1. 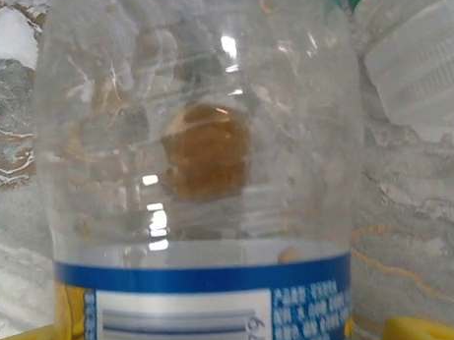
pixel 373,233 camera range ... 110mm
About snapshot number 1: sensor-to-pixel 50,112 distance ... 114mm
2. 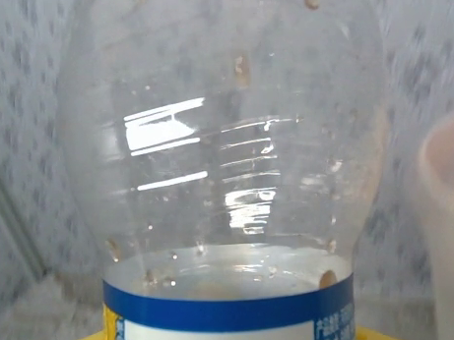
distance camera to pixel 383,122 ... 456mm
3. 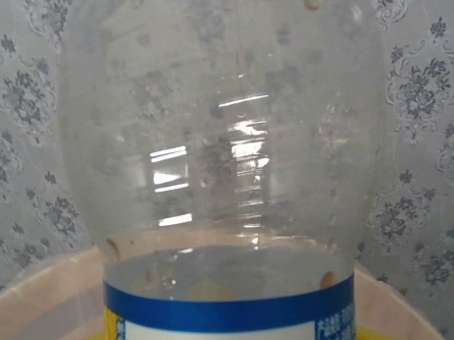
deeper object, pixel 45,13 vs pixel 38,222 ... pixel 38,222
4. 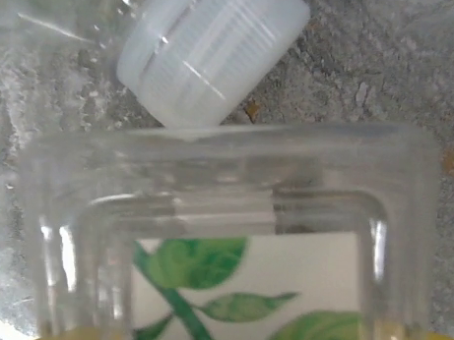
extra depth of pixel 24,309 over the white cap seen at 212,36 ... 46mm
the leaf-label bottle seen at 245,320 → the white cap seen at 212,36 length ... 39mm
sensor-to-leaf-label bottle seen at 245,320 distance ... 47mm
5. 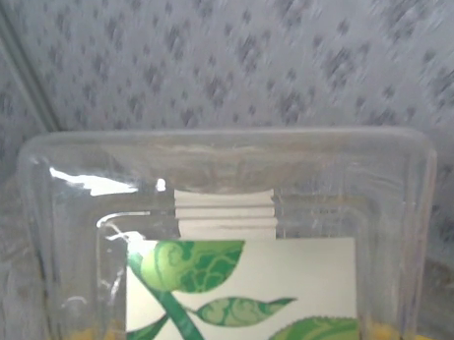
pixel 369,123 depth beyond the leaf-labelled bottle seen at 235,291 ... 410mm
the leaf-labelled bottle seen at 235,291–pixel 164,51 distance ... 550mm
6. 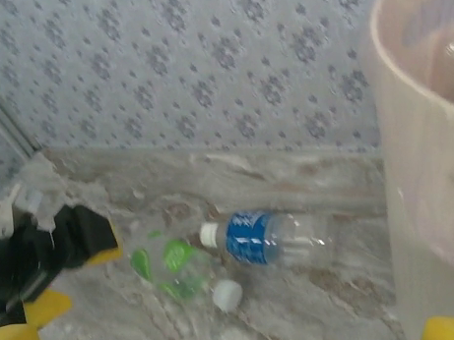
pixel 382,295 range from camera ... 400mm
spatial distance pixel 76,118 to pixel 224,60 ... 368mm
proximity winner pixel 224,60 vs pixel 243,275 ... pixel 243,275
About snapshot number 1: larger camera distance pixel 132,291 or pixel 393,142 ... pixel 393,142
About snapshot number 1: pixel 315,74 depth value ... 115mm
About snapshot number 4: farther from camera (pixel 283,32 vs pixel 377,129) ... pixel 377,129
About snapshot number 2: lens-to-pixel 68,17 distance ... 575mm
